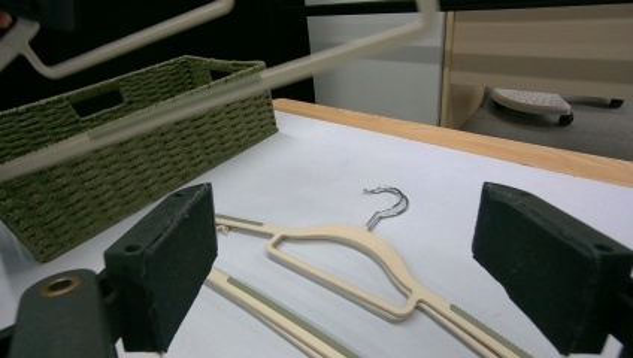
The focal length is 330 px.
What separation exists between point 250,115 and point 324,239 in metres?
0.273

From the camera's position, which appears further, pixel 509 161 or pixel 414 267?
pixel 509 161

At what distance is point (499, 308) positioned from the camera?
9.73 inches

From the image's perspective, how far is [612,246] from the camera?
0.062 meters

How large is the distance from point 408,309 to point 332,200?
16.7 cm

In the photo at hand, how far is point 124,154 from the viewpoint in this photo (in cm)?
39.7

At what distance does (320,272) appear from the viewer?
29.7cm

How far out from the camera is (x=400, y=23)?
1.421 meters

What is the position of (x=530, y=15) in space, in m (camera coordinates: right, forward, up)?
(0.766, 1.149, 0.582)

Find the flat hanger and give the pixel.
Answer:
(373, 258)

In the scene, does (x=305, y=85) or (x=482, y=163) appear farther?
(x=305, y=85)

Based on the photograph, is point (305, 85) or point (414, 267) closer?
point (414, 267)

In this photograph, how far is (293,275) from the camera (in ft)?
0.994

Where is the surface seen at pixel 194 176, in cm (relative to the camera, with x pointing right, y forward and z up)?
(-17.8, 47.7, 0.3)

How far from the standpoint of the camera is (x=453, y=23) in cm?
132.5

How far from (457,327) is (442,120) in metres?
1.453

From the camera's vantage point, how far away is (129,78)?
601 millimetres

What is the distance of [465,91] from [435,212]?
1.520m
